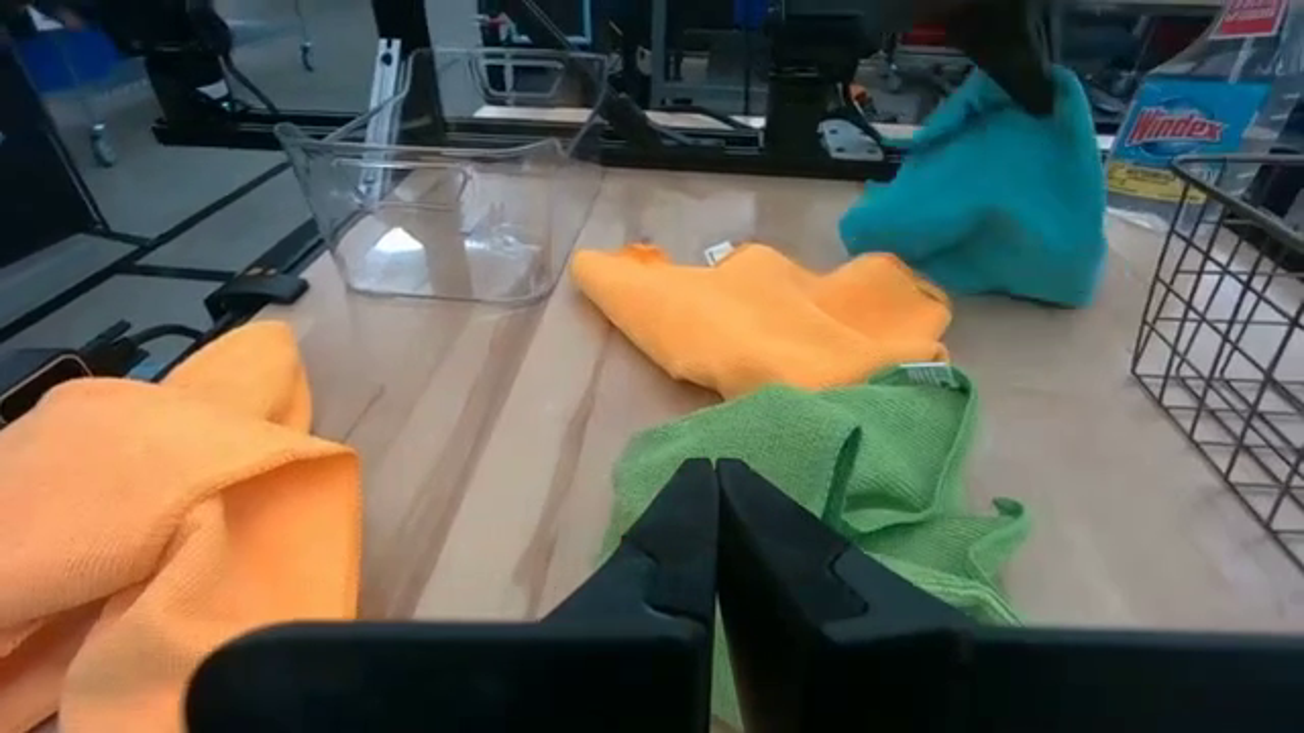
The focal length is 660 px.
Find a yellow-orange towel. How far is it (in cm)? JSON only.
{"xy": [744, 324], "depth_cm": 35.9}
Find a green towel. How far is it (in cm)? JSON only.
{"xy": [799, 440], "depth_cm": 20.5}
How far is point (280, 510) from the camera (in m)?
0.248
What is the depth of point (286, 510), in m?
0.249
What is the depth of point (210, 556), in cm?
21.2
